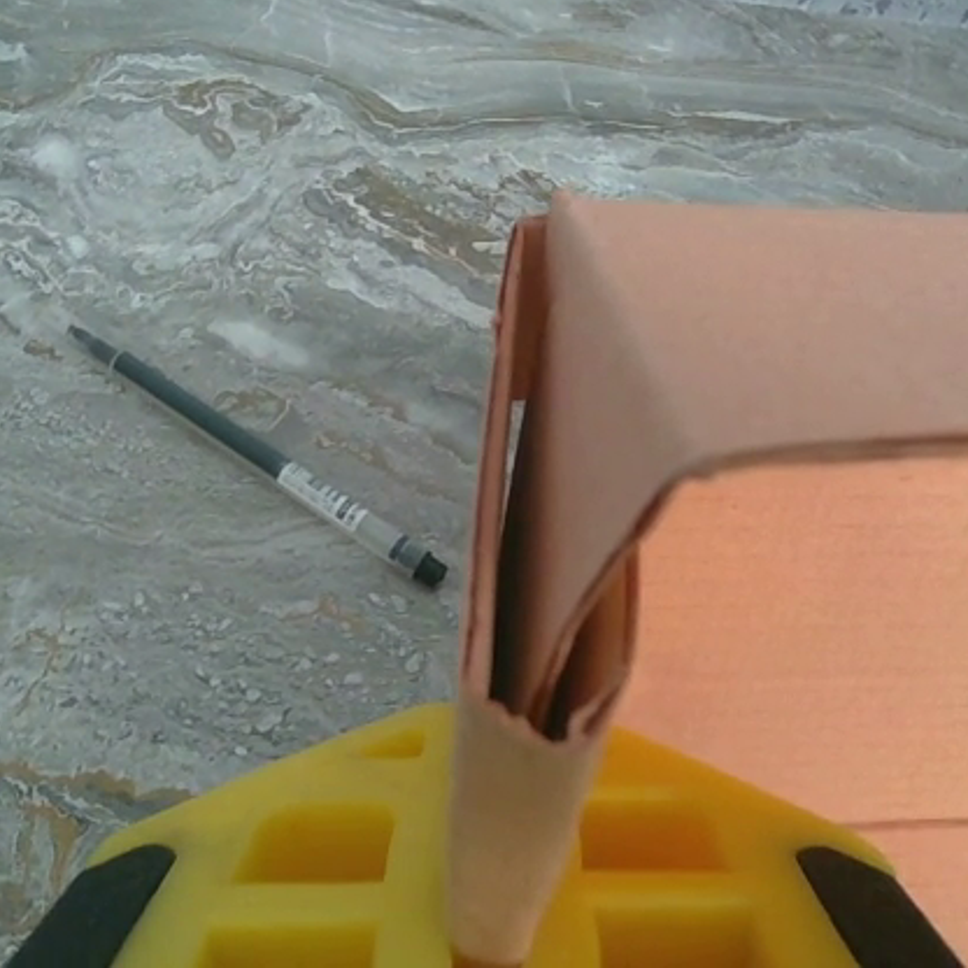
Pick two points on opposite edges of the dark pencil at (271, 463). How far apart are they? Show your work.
Physical size ≈ 13.2 cm
Endpoints: (71, 330), (442, 578)
Apparent size = √((442 − 71)² + (578 − 330)²) = 446 px
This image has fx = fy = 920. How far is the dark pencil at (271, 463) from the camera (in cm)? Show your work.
Distance from the camera = focal length × physical size ÷ apparent size = 920 × 13.2 ÷ 446 = 27.2 cm
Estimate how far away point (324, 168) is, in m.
0.344
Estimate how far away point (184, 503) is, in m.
0.247
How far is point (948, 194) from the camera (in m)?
0.419
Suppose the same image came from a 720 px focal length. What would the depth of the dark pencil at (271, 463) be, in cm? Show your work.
Distance from the camera = focal length × physical size ÷ apparent size = 720 × 13.2 ÷ 446 = 21.3 cm
